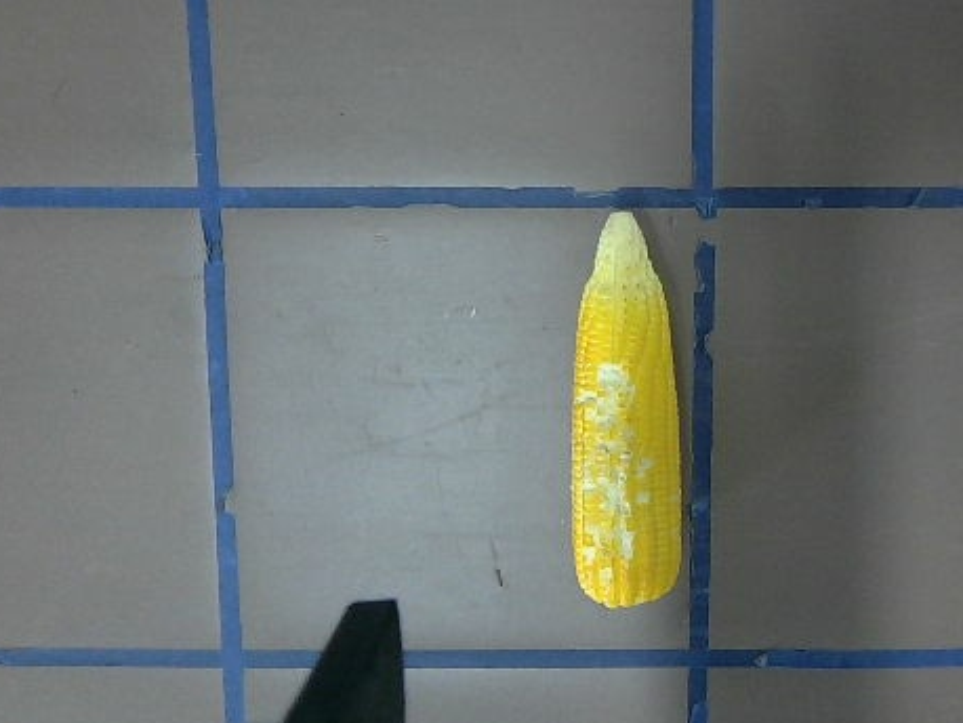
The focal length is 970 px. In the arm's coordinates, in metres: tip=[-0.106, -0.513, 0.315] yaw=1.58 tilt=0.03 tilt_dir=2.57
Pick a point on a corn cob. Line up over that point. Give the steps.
Corn cob: pixel (625, 425)
Spot straight below the gripper: (637, 339)
Error right in the image ≈ -0.007 m
Error up in the image ≈ -0.038 m
Image right, in the arm's axes = (cos(yaw), sin(yaw)) = (cos(1.58), sin(1.58)) = (-0.009, 1.000)
Image up, in the arm's axes = (-sin(yaw), cos(yaw)) = (-1.000, -0.009)
Move = error right × image right + error up × image up = -0.007 × (-0.009, 1.000) + (-0.038) × (-1.000, -0.009) = (0.038, -0.007) m
Target = tip + move = (-0.106, -0.513) + (0.038, -0.007) = (-0.068, -0.520) m
Distance to move = √(0.038² + (-0.007)²) = 0.039 m
Lined up before the move (within 0.02 m)? 0.039 ≥ 0.02, so no
